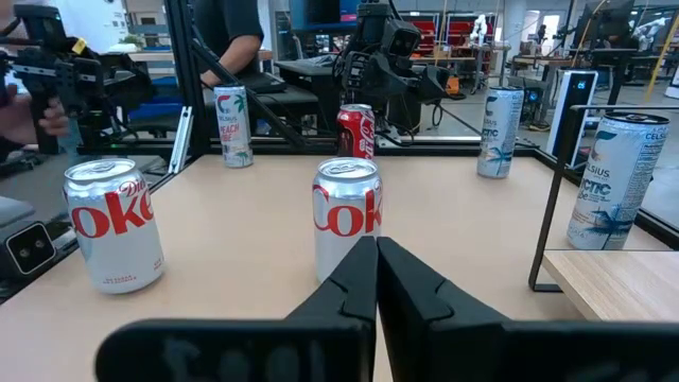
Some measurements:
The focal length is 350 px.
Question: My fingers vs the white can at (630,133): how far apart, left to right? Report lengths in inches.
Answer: 10.7 in to the right, approximately.

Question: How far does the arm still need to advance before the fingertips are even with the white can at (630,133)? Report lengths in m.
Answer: 0.242 m in the pointing direction.

